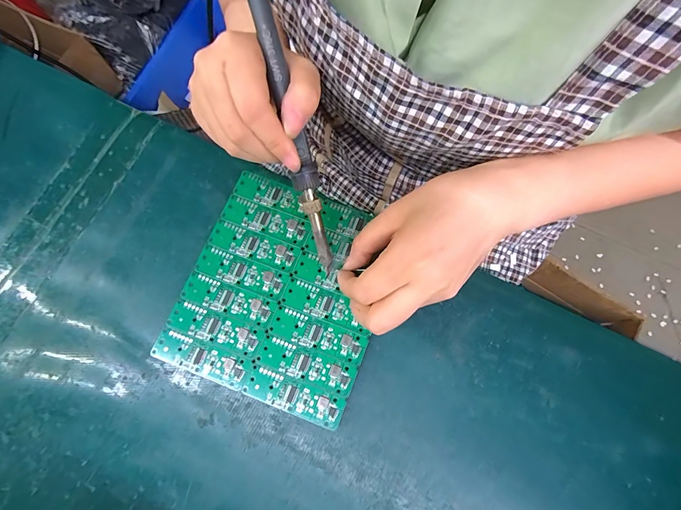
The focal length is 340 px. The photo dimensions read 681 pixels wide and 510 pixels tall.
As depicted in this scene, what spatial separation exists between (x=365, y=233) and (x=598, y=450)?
217mm

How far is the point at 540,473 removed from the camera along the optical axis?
225mm

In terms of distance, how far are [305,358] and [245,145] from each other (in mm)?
144

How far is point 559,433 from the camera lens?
23.0 cm

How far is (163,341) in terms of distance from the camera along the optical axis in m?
0.238

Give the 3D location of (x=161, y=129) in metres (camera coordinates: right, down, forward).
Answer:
(-0.151, -0.106, 0.292)

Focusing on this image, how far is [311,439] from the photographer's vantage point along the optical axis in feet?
0.759

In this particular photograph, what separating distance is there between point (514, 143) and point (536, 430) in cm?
19.4

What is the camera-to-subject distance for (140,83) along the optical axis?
88.0 centimetres

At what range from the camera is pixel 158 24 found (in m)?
0.901

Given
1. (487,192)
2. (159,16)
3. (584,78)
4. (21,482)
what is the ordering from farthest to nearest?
1. (159,16)
2. (21,482)
3. (487,192)
4. (584,78)

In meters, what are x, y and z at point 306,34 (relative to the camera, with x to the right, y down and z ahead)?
(-0.021, -0.139, 0.217)

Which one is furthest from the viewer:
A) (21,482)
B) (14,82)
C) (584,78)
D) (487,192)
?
(14,82)

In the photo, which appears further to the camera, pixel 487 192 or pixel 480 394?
pixel 480 394

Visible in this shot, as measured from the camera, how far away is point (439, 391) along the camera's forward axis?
23.6 centimetres

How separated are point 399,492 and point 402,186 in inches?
9.79

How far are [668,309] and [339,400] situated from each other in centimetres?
112.9

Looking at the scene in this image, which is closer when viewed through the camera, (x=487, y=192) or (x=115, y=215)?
(x=487, y=192)

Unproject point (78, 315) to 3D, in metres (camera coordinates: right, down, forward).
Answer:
(-0.191, 0.045, 0.252)

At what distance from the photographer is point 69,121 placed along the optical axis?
0.294 meters

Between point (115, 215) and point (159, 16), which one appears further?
point (159, 16)

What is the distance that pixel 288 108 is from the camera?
20.0 cm

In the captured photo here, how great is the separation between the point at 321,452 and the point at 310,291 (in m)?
0.109
